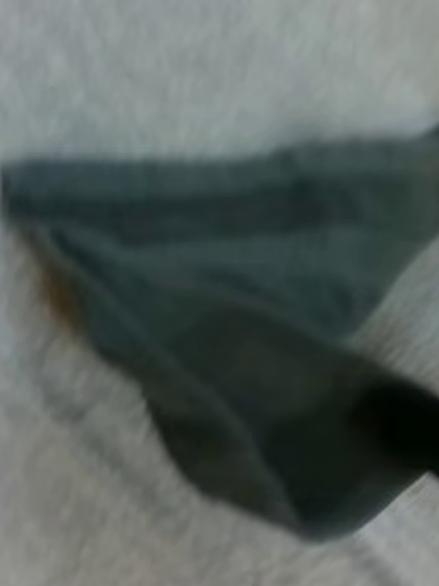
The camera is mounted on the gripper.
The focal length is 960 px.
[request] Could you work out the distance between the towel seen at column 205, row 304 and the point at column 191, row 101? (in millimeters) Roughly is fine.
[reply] 87 millimeters.
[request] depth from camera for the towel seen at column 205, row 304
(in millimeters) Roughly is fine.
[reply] 407 millimeters.
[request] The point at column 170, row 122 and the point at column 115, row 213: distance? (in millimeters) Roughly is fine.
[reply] 47 millimeters.
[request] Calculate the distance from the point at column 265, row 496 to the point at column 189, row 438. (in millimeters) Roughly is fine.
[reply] 44 millimeters.
